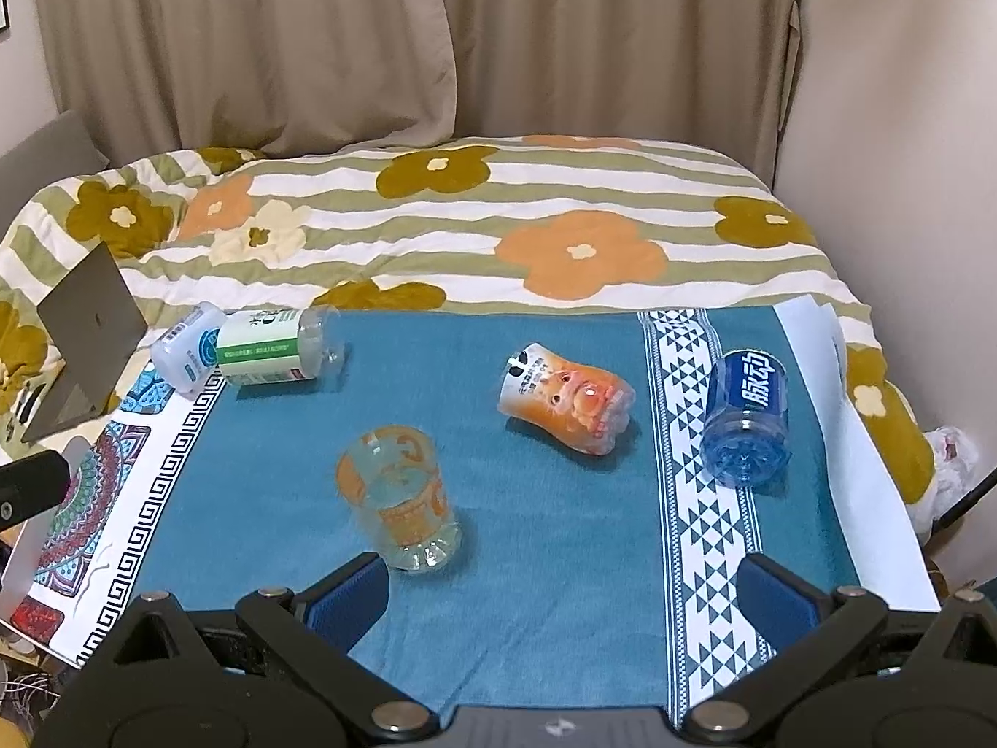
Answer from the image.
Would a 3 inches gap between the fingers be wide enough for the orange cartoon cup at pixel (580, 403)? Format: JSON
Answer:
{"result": true}
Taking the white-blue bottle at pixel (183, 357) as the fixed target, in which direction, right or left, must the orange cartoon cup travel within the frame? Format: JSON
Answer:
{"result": "left"}
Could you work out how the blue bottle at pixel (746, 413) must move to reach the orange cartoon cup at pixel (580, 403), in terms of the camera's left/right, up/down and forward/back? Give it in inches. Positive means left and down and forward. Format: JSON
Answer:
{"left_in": 4.4, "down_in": -0.2, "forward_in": 0.5}
